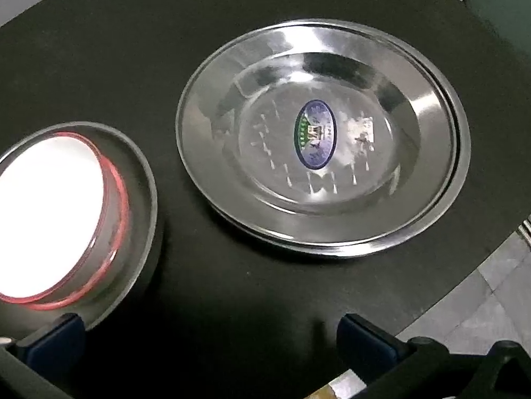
Let's figure out how wide the oval sticker at (322, 140) is. Give it in centimetres. Just the number. -> 2.6
The black table at (206, 29) vs the steel bowl at (139, 203), which is nearer the lens? -> steel bowl
Find the distance between the oval sticker at (322, 140) and the camera. Give it in centimetres. Just the number. -> 22.1
